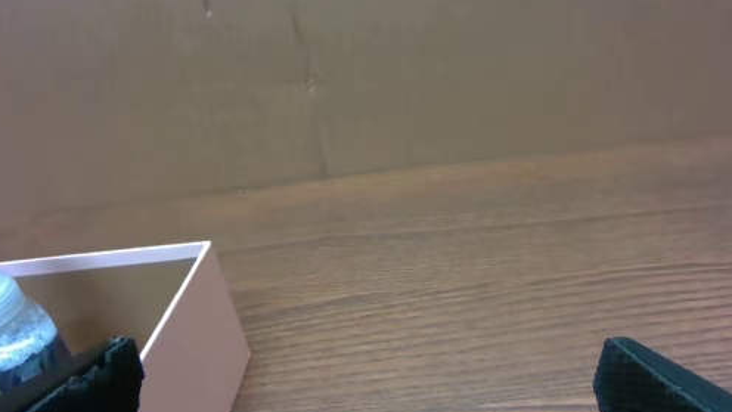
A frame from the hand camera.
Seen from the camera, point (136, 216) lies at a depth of 62.6 cm.
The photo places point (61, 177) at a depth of 65.8 cm.
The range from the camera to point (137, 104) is 60.4 cm.
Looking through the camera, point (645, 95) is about 57.4 cm away.
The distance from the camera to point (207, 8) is 54.7 cm.
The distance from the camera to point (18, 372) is 25.8 cm.
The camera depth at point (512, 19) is 54.0 cm.
